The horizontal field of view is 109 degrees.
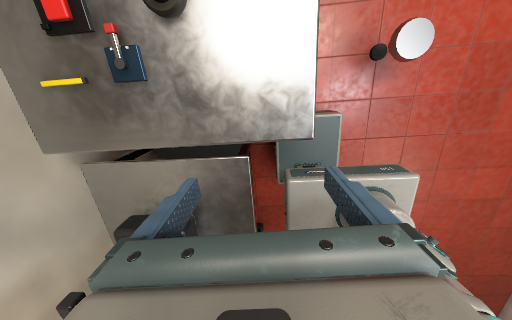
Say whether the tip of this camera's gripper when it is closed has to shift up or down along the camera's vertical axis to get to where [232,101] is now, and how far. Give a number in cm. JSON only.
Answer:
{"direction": "up", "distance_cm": 19.2}

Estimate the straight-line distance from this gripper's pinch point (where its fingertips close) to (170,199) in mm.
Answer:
73

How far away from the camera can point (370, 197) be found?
0.357ft

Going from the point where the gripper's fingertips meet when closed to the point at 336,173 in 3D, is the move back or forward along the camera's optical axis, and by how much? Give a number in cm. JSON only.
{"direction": "back", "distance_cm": 2.2}

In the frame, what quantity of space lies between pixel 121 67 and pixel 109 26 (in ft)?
0.300

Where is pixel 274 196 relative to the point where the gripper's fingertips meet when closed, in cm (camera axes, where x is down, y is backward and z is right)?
(31.5, -150.9, 16.5)

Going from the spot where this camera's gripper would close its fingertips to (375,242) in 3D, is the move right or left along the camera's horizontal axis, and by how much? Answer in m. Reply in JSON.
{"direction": "right", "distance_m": 0.038}

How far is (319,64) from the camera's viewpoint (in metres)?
1.285

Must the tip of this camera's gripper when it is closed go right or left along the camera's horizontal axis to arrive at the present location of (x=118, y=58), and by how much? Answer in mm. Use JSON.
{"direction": "left", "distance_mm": 368}

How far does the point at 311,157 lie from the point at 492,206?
1.760 metres

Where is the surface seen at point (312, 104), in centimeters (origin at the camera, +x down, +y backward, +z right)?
(-16.1, -52.9, 16.4)

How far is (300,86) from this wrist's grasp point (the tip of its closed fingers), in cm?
43.6

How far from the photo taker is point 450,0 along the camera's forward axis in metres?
1.127

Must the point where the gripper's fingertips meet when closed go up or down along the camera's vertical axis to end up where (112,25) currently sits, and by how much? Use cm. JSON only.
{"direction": "up", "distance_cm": 35.5}

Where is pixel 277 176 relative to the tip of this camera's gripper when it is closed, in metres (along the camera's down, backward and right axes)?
(0.100, -1.167, 0.152)

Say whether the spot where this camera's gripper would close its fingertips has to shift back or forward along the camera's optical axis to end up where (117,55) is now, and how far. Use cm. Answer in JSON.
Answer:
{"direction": "forward", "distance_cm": 31.8}

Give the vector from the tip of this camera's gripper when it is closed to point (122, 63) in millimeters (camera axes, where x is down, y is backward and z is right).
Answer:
(-277, -324, -360)

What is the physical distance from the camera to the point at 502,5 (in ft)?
3.682

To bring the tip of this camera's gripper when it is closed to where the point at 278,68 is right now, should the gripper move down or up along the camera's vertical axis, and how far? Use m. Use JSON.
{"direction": "up", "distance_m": 0.271}
